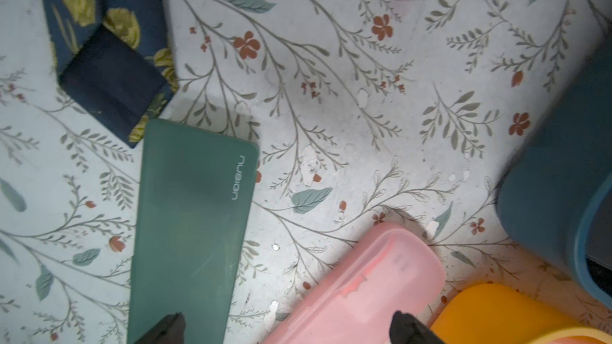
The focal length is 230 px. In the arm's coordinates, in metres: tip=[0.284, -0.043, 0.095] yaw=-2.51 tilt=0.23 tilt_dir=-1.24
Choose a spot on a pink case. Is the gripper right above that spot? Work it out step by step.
Pink case: at (389, 276)
Spot straight below the gripper: (286, 234)
Error right in the image ≈ 0.080 m
Error up in the image ≈ -0.030 m
Image right, in the arm's axes = (cos(yaw), sin(yaw)) = (cos(-2.51), sin(-2.51)) = (-0.807, -0.590)
Image up, in the arm's axes = (-sin(yaw), cos(yaw)) = (0.590, -0.807)
Move = error right * image right + error up * image up = 0.080 * (-0.807, -0.590) + (-0.030) * (0.590, -0.807) = (-0.082, -0.023) m
Target = tip + move = (0.284, -0.043) + (-0.082, -0.023) = (0.202, -0.066) m
Distance to move = sqrt((-0.082)^2 + (-0.023)^2) = 0.085 m
Lined up (within 0.02 m)? 0.085 >= 0.02, so no
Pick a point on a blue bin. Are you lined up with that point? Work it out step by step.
Blue bin: at (564, 174)
Spot straight below the gripper: (286, 234)
Error right in the image ≈ 0.165 m
Error up in the image ≈ 0.049 m
Image right, in the arm's axes = (cos(yaw), sin(yaw)) = (cos(-2.51), sin(-2.51)) = (-0.807, -0.590)
Image up, in the arm's axes = (-sin(yaw), cos(yaw)) = (0.590, -0.807)
Move = error right * image right + error up * image up = 0.165 * (-0.807, -0.590) + 0.049 * (0.590, -0.807) = (-0.104, -0.137) m
Target = tip + move = (0.284, -0.043) + (-0.104, -0.137) = (0.180, -0.180) m
Distance to move = sqrt((-0.104)^2 + (-0.137)^2) = 0.172 m
Lined up (within 0.02 m)? 0.172 >= 0.02, so no
